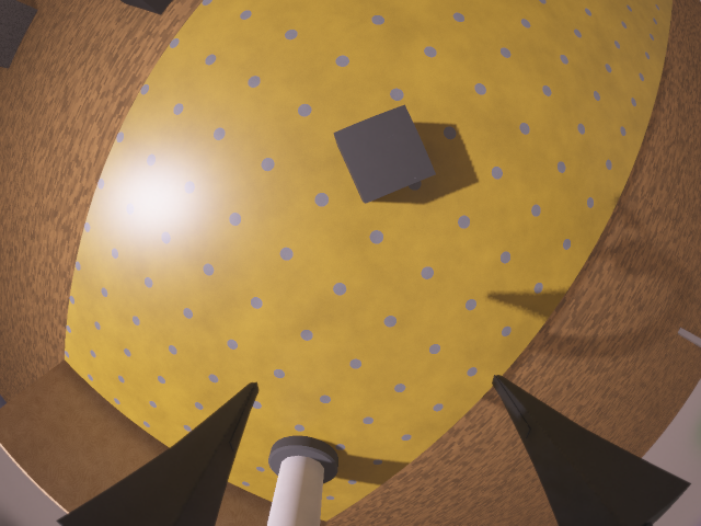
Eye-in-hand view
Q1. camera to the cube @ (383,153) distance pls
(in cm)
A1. Roughly 19.6 centimetres

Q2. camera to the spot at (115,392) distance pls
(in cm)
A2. Roughly 31.7 centimetres

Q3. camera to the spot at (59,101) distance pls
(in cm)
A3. Roughly 100.1 centimetres

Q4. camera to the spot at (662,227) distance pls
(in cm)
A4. Roughly 117.3 centimetres

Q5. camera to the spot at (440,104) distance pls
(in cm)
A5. Roughly 23.6 centimetres

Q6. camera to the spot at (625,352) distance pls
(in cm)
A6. Roughly 137.6 centimetres

